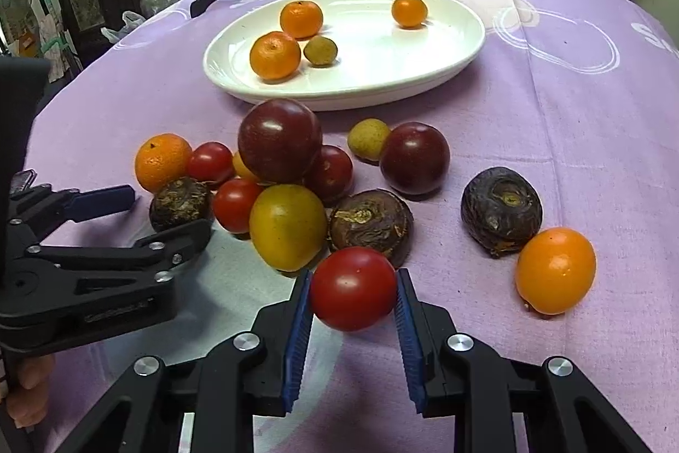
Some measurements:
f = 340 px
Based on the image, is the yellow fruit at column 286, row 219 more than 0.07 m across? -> nope
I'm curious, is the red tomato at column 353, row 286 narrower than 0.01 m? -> nope
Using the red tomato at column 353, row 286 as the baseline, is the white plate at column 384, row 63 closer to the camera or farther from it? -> farther
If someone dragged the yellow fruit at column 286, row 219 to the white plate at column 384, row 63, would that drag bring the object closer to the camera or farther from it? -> farther
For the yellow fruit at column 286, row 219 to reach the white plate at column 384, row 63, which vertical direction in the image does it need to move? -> up
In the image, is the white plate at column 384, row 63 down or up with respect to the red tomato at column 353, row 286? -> up
